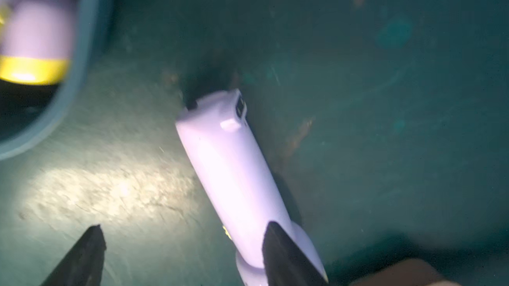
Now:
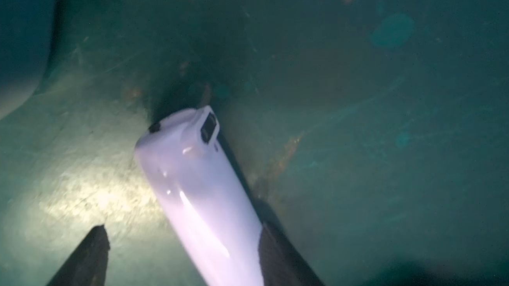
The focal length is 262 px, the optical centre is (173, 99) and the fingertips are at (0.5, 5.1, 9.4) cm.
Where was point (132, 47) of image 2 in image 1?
[173, 38]
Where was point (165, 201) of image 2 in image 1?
[199, 168]
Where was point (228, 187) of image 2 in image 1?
[254, 159]
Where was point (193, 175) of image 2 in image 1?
[227, 146]
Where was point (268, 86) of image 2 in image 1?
[288, 75]
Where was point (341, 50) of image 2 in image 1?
[350, 46]
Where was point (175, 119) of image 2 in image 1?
[210, 99]
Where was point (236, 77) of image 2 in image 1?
[260, 66]
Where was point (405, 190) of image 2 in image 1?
[399, 169]
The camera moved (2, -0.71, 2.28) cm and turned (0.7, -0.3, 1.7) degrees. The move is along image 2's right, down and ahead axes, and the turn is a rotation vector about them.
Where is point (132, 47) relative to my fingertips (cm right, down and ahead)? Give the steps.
Same point in image 1: (173, 38)
Lens distortion: small
Without the rotation = (173, 38) rotated by (-0.7, 0.3, -1.7) degrees = (173, 41)
Shift in x = 173 − 132 = 41 px
Pixels from centre = 173 − 173 = 0 px
Depth = (focal length × move right − pixels from centre × move ahead) / shift = (262 × 2 − 0 × 2.28) / 41 = (524 − 0) / 41 = 524 / 41 = 12.8 cm
Right of the camera = (x − centre x) × depth / focal length = (132 − 173) × 12.8 / 262 = -2.0 cm
Down from the camera = (y − centre y) × depth / focal length = (47 − 99) × 12.8 / 262 = -2.5 cm
From the fingertips = (right, down, depth) − fingertips = (-2.0, -2.5, 12.8) − (0.5, 5.1, 9.4) = (-2.5, -7.6, 3.4) cm
Between the fingers? no
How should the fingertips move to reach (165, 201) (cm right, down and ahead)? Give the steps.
Same point in image 1: (199, 168)
Lens distortion: small
Without the rotation = (199, 168) rotated by (-0.7, 0.3, -1.7) degrees = (203, 171)
Shift in x = 203 − 165 = 38 px
Pixels from centre = 203 − 173 = 30 px
Depth = (focal length × move right − pixels from centre × move ahead) / shift = (262 × 2 − 30 × 2.28) / 38 = (524 − 68.4) / 38 = 455.6 / 38 = 12.0 cm
Right of the camera ≈ -0.4 cm
Down from the camera ≈ 4.3 cm
From the fingertips = (right, down, depth) − fingertips = (-0.4, 4.3, 12.0) − (0.5, 5.1, 9.4) = (-0.9, -0.8, 2.6) cm
Between the fingers? no
